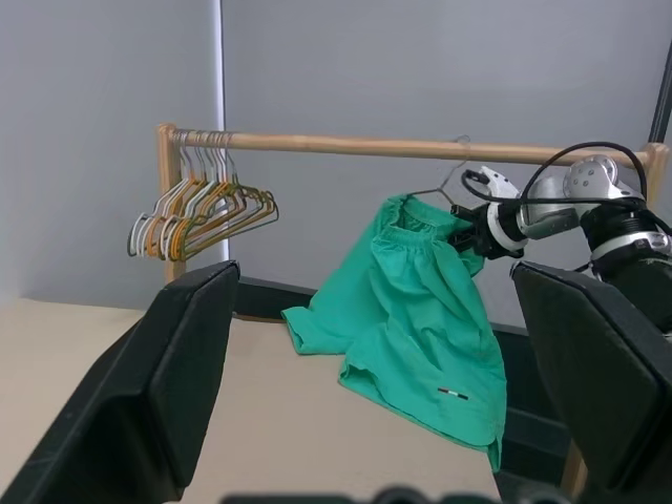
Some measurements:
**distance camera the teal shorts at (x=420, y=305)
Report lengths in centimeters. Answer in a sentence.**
From where the picture was taken, the teal shorts at (x=420, y=305) is about 59.1 cm away.

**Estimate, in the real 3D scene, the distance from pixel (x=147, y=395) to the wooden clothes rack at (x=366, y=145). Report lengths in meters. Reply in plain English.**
Straight-line distance, pixel (x=147, y=395) to the wooden clothes rack at (x=366, y=145): 0.567 m.

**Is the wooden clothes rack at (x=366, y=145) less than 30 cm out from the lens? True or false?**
false

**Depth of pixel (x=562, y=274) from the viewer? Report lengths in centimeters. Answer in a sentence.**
Pixel (x=562, y=274) is at a depth of 8.7 cm.

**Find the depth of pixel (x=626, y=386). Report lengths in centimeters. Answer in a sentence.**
The distance between the lens and pixel (x=626, y=386) is 6.5 cm.

